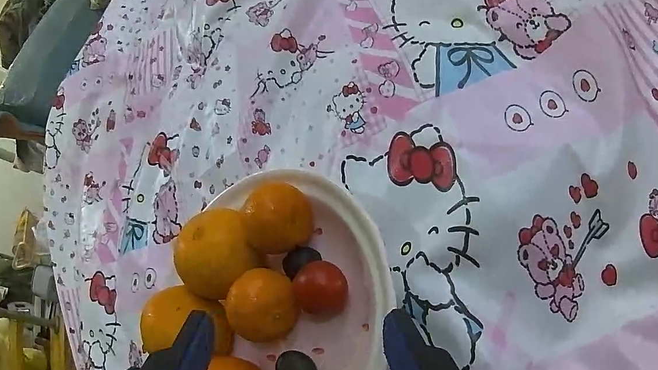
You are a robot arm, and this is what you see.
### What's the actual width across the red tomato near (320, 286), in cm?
The estimated width of the red tomato near (320, 286) is 3.0 centimeters.

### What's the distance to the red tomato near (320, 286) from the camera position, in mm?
Seen from the camera, the red tomato near (320, 286) lies at a depth of 188 millimeters.

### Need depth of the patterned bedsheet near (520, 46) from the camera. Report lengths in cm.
From the lens, the patterned bedsheet near (520, 46) is about 15.6 centimeters away.

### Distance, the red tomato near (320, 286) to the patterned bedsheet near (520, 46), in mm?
Measured point to point, the red tomato near (320, 286) and the patterned bedsheet near (520, 46) are 180 millimeters apart.

